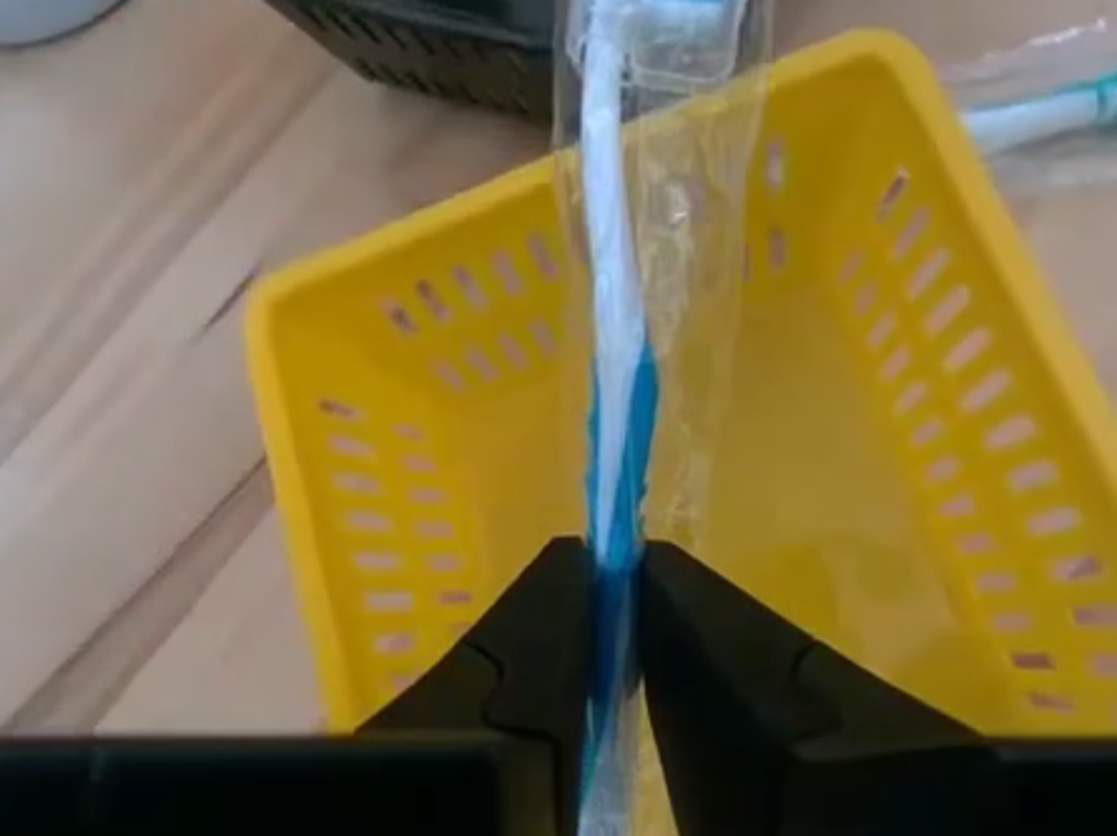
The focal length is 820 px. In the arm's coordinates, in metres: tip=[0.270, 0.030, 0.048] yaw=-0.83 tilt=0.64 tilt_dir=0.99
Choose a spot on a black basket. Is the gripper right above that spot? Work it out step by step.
Black basket: at (410, 43)
Where the gripper would land: (647, 612)
Error right in the picture ≈ -0.044 m
Error up in the picture ≈ 0.118 m
Picture right, in the arm's axes = (cos(yaw), sin(yaw)) = (cos(-0.83), sin(-0.83)) = (0.675, -0.738)
Picture up, in the arm's axes = (-sin(yaw), cos(yaw)) = (0.738, 0.675)
Move = error right · picture right + error up · picture up = -0.044 · (0.675, -0.738) + 0.118 · (0.738, 0.675) = (0.057, 0.112) m
Goal = tip + move = (0.270, 0.030) + (0.057, 0.112) = (0.327, 0.142) m
Length of the move = √(0.057² + 0.112²) = 0.126 m
Lined up (within 0.02 m)? 0.126 ≥ 0.02, so no
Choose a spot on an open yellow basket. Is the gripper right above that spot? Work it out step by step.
Open yellow basket: at (382, 435)
Where the gripper would land: (647, 612)
Error right in the picture ≈ -0.048 m
Error up in the picture ≈ 0.032 m
Picture right, in the arm's axes = (cos(yaw), sin(yaw)) = (cos(-0.83), sin(-0.83)) = (0.675, -0.738)
Picture up, in the arm's axes = (-sin(yaw), cos(yaw)) = (0.738, 0.675)
Move = error right · picture right + error up · picture up = -0.048 · (0.675, -0.738) + 0.032 · (0.738, 0.675) = (-0.009, 0.057) m
Goal = tip + move = (0.270, 0.030) + (-0.009, 0.057) = (0.261, 0.087) m
Length of the move = √((-0.009)² + 0.057²) = 0.058 m
Lined up (within 0.02 m)? 0.058 ≥ 0.02, so no
